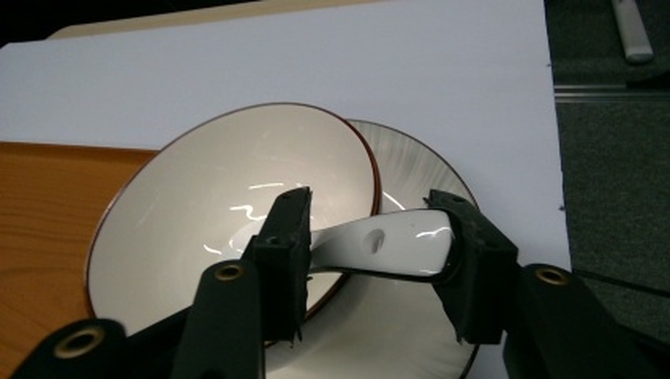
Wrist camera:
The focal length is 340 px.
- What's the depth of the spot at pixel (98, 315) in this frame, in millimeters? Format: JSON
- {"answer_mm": 114}
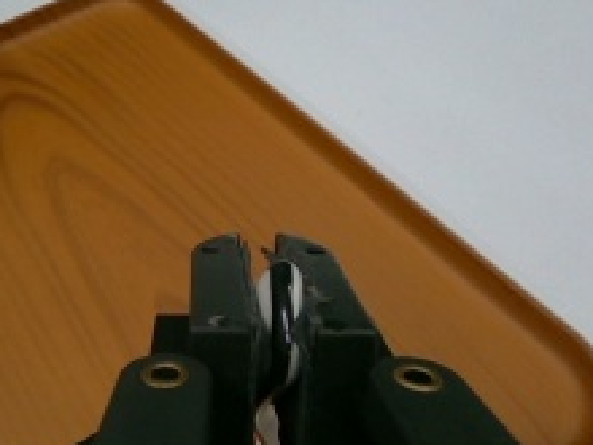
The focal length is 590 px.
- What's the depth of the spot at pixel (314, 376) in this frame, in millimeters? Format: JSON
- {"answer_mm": 76}
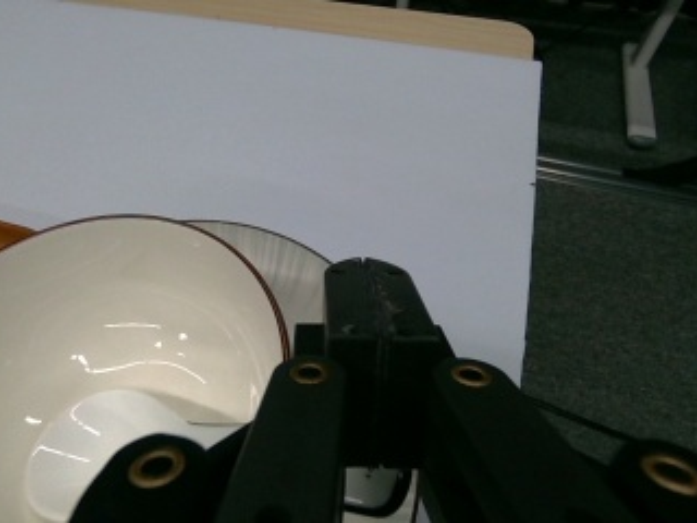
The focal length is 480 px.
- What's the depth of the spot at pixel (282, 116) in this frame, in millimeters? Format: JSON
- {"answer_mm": 300}
